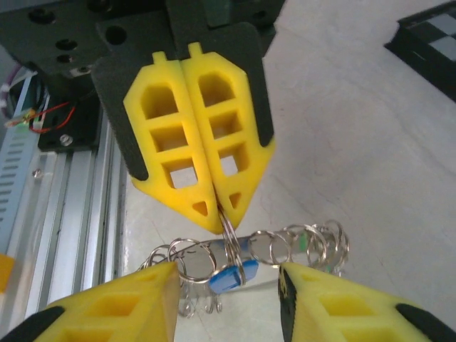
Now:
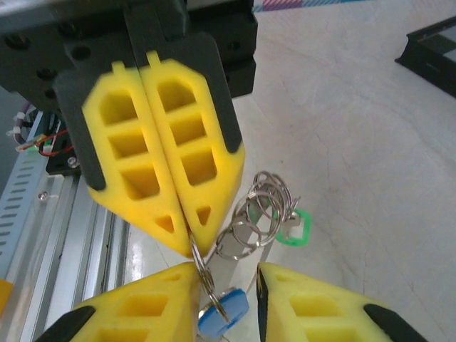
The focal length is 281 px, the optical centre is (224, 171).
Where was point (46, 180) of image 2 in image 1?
[39, 157]
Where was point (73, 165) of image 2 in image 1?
[66, 143]
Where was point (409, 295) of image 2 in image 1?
[379, 269]
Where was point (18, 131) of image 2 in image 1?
[4, 105]
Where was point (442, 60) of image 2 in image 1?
[427, 48]
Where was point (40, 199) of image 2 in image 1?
[34, 176]
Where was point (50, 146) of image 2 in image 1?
[40, 122]
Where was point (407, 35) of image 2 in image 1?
[398, 21]
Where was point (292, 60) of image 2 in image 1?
[285, 40]
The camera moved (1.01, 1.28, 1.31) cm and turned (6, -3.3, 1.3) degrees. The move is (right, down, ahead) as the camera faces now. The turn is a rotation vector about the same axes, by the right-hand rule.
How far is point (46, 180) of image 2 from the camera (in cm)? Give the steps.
In image 1: (39, 157)
Lens distortion: small
Corrected for the turn = (39, 157) rotated by (-6, 3.3, -1.3) degrees = (61, 190)
Parallax in x = 61 − 46 = 15 px
Pixels from centre = 61 − 224 = -163 px
Depth = (focal length × move right − pixels from centre × move ahead) / parallax = (281 × 1.01 − (-163) × 1.31) / 15 = (283.81 − (-213.53)) / 15 = 497.34 / 15 = 33.2 cm
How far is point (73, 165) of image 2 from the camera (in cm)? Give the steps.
In image 1: (66, 143)
Lens distortion: small
Corrected for the turn = (66, 143) rotated by (-6, 3.3, -1.3) degrees = (87, 176)
Parallax in x = 87 − 73 = 14 px
Pixels from centre = 87 − 224 = -137 px
Depth = (focal length × move right − pixels from centre × move ahead) / parallax = (281 × 1.01 − (-137) × 1.31) / 14 = (283.81 − (-179.47)) / 14 = 463.28 / 14 = 33.1 cm
